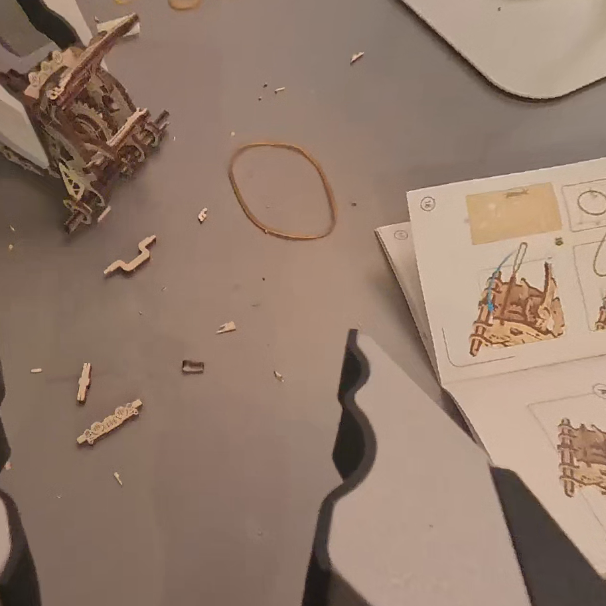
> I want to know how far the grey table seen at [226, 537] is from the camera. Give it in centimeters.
20.2 centimeters
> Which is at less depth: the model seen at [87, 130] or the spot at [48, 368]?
The spot at [48, 368]
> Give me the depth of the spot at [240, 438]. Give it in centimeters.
22.5 centimeters
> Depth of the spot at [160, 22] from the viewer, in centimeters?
35.8 centimeters
